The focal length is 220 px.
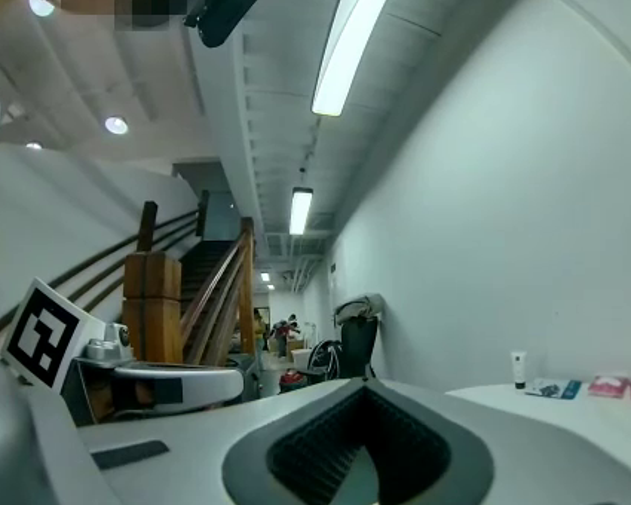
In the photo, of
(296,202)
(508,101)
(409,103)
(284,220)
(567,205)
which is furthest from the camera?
(284,220)

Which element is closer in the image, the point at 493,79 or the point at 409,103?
the point at 493,79

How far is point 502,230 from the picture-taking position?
2.059 ft

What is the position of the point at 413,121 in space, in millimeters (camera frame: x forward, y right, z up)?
(1203, 574, 834)

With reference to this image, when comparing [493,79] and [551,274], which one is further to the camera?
[493,79]

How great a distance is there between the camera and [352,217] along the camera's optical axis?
2.320m

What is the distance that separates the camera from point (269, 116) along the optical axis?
1572 millimetres

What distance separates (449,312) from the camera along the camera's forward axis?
90.6cm

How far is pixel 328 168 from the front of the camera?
2167mm

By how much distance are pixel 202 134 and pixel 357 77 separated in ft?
13.361

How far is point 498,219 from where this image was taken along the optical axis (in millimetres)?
649

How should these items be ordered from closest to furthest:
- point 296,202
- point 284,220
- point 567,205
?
1. point 567,205
2. point 296,202
3. point 284,220

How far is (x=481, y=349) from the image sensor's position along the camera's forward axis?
0.690 meters

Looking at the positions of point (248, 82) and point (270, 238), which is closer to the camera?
point (248, 82)

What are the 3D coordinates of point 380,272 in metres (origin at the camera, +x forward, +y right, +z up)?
(1.666, 0.499, -0.153)

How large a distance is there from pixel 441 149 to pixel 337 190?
1636 mm

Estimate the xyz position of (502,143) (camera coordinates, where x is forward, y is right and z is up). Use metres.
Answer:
(0.606, 0.665, 0.425)

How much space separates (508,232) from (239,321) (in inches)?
93.96

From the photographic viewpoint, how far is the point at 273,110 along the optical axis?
1.525m

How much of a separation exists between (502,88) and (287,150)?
5.503 ft

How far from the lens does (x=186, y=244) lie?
360.9 cm

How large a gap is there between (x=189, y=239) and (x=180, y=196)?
0.717 meters

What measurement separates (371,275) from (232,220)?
3.546 metres
